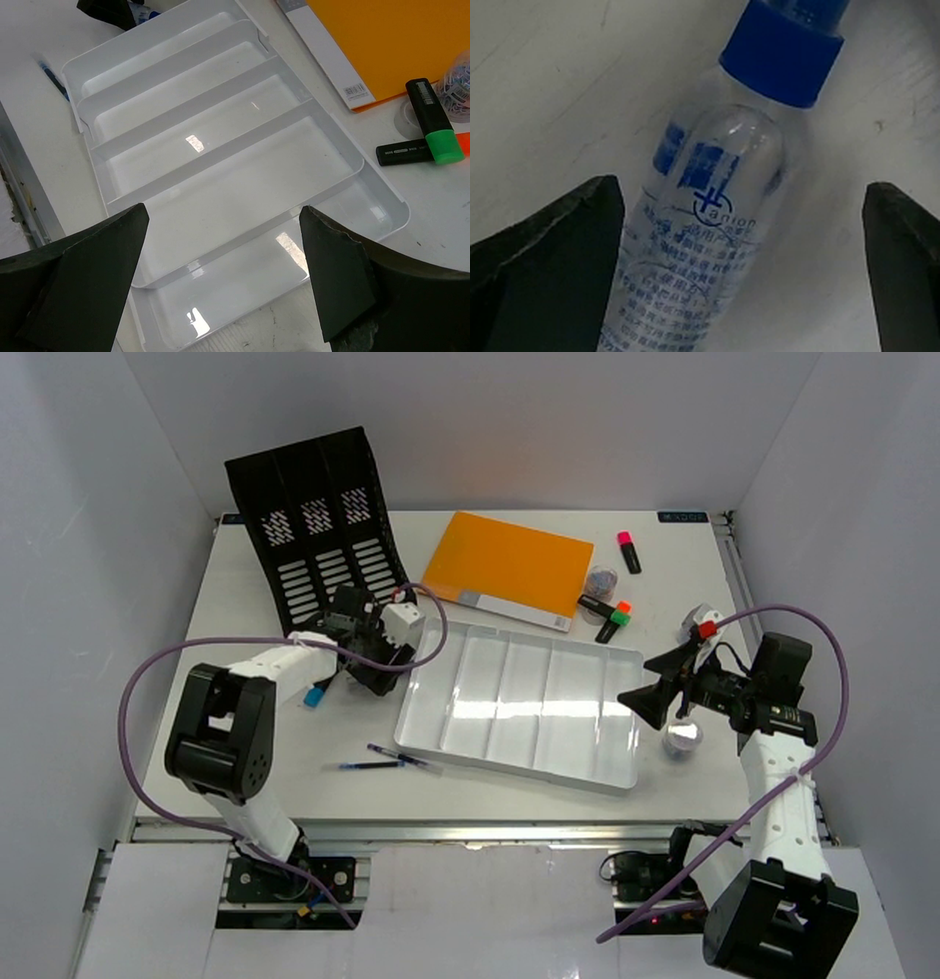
> Which object has the greater depth, the spray bottle at (707, 233) or point (622, 186)? Answer in a sentence.
I'd go with point (622, 186).
> which is deeper point (813, 204) or point (505, 323)
Answer in a sentence.
That's point (813, 204).
> So how far away from us is point (826, 308) in this picture? Round it. Answer in a sentence.
That's 18 centimetres.
> Which would the camera see as farther away: point (562, 207) or point (895, 170)? Answer in a sentence.
Point (895, 170) sits farther back.
> 20 centimetres: is point (814, 33) farther than that from the camera? (yes/no)
No.
> distance from the spray bottle at (707, 233) to point (895, 170)? Round it. Tell me briefly.
Best guess: 5 centimetres.
